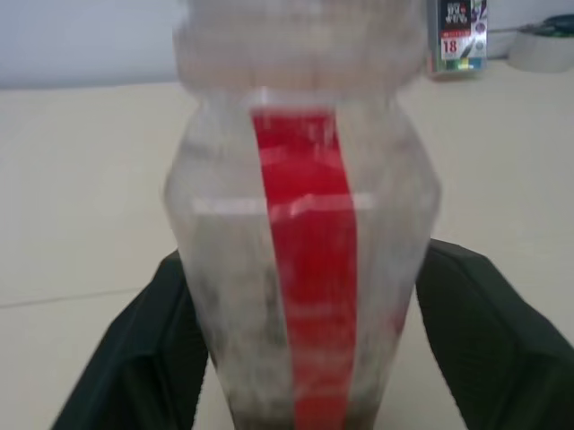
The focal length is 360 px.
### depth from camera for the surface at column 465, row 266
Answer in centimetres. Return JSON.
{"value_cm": 7.4}

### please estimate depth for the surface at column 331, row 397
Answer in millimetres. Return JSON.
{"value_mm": 74}

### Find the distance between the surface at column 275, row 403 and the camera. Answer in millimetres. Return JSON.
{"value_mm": 72}

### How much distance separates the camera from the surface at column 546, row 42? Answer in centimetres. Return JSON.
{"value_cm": 49.4}

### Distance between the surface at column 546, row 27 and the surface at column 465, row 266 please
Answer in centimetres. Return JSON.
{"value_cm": 64.3}

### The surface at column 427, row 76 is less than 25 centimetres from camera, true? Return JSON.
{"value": false}

